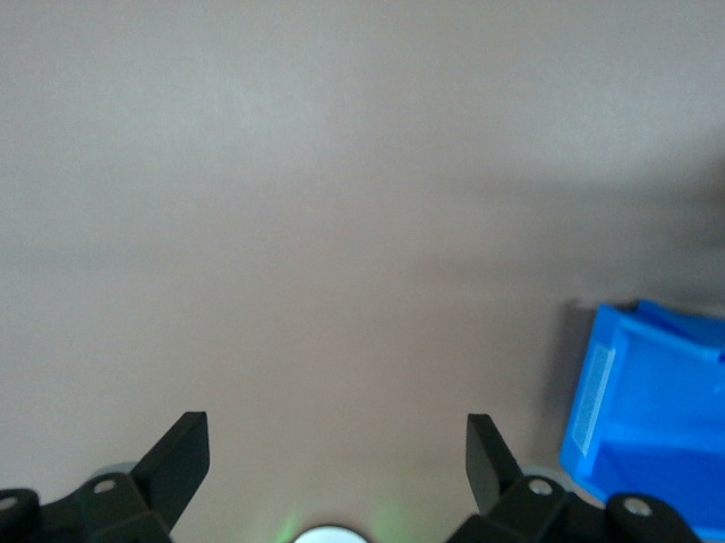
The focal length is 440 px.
Let me know the depth of pixel column 452, row 29. Its depth is about 48.4 centimetres.
How far into the scene is pixel column 127, row 518, counting from the camera? 8.8 centimetres from the camera.
What depth does the camera see pixel column 483, row 487 at? Maybe 12.9 centimetres.
From the camera, how far is pixel column 460, row 337? Approximately 58.4 centimetres.
How far from pixel column 118, row 24 is pixel column 189, row 51? ~8.6 centimetres
